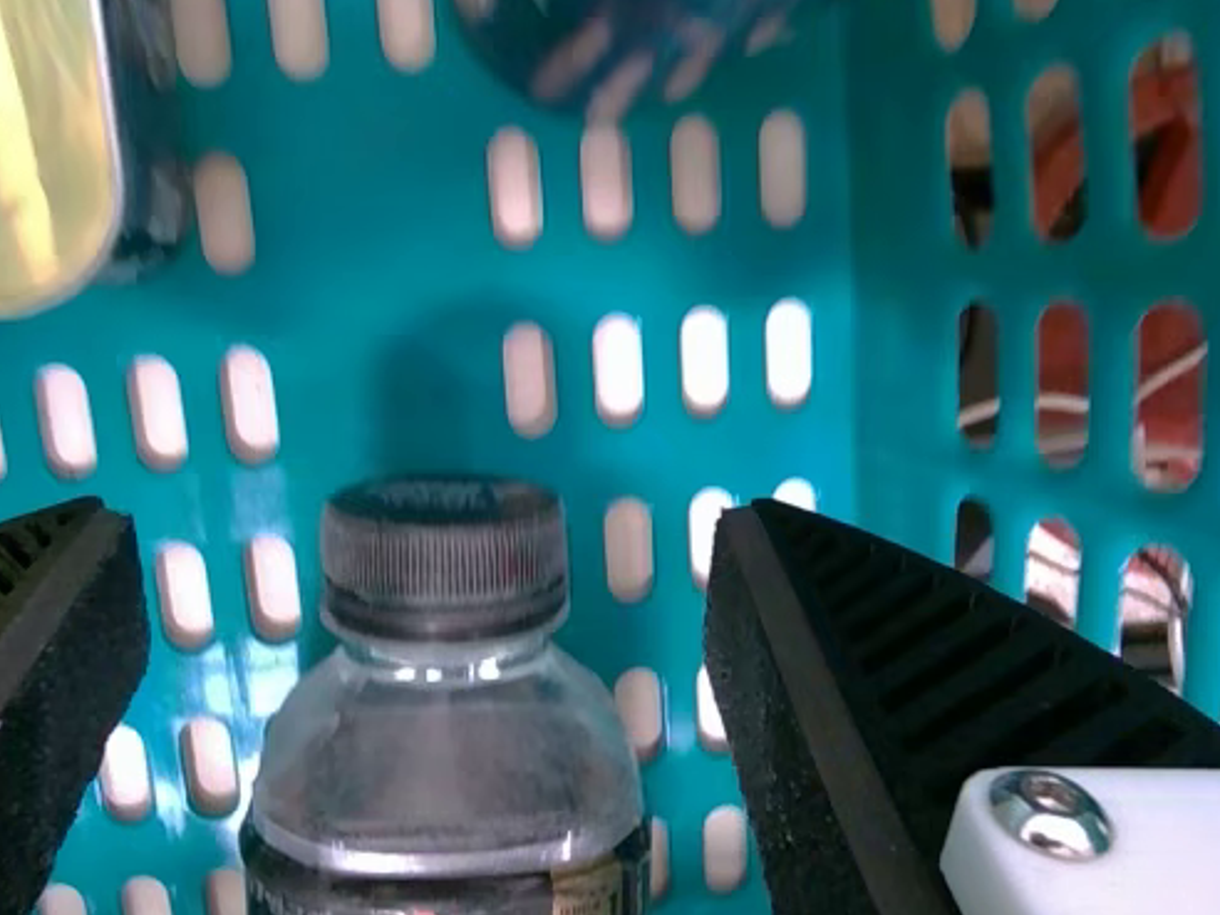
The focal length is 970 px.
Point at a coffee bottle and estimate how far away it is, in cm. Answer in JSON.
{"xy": [445, 792], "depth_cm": 14.2}
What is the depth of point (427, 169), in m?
0.187
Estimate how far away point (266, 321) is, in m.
0.189
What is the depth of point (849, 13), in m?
0.185
